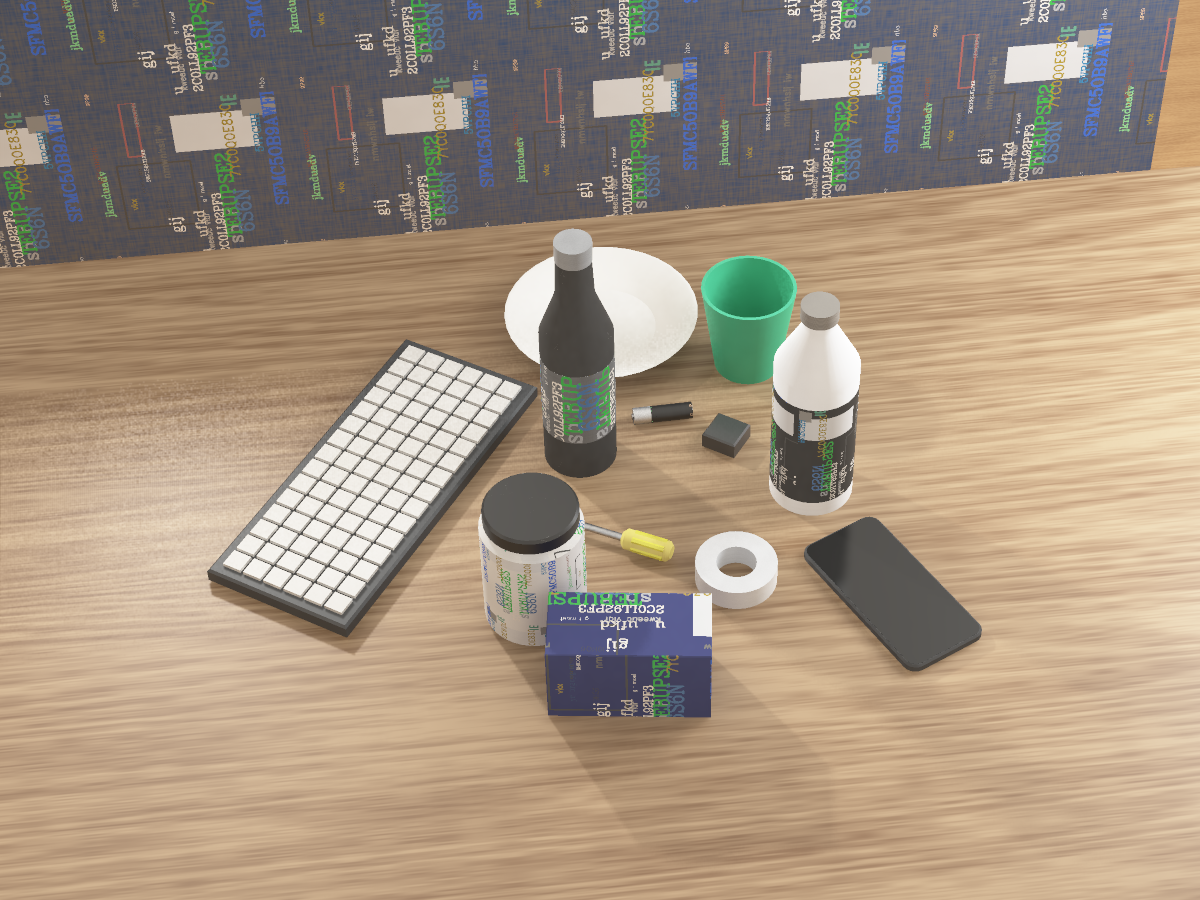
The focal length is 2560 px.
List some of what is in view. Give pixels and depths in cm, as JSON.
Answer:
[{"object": "box", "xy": [629, 654], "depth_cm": 188.0}, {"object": "screwdriver", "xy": [638, 542], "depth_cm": 203.2}]

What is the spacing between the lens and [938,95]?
2479mm

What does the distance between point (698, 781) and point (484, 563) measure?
0.758 feet

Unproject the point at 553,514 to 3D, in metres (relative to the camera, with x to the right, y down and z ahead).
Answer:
(-0.035, 0.048, 1.913)

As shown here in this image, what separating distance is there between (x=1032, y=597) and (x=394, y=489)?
1.699 feet

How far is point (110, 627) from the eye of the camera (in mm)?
2003

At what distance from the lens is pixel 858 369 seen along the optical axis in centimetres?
198.5

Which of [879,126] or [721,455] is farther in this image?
[879,126]

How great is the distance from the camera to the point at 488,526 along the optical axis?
1.907 m

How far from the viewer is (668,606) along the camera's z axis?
191.1 centimetres

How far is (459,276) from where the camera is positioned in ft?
7.483

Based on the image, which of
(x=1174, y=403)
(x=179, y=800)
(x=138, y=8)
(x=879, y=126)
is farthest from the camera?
(x=879, y=126)

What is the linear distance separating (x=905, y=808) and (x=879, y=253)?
61.0cm

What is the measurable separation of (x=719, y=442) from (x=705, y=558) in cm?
13.4

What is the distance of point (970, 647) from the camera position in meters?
1.971

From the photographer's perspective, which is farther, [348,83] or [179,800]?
[348,83]

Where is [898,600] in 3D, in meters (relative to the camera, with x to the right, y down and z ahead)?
(0.233, 0.117, 1.995)

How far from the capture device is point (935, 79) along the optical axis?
2.465 meters
